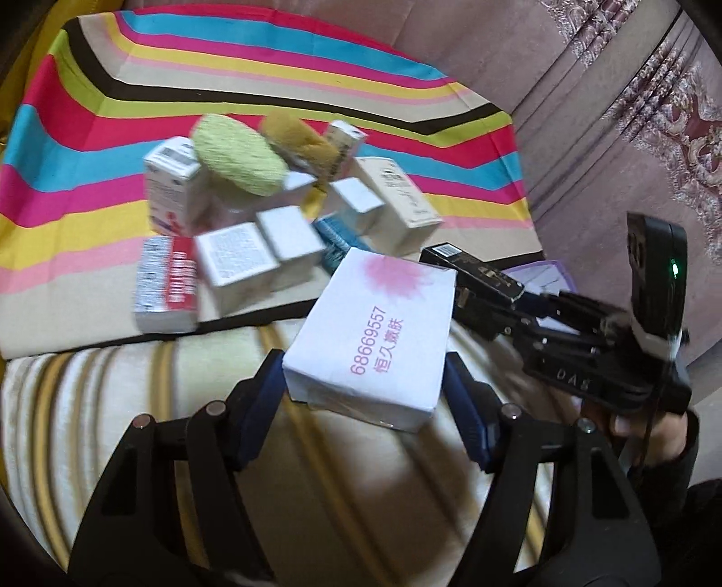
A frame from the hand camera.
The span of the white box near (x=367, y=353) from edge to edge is 63 mm.
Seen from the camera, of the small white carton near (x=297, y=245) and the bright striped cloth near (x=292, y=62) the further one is the bright striped cloth.
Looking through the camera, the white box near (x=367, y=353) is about 112 mm away.
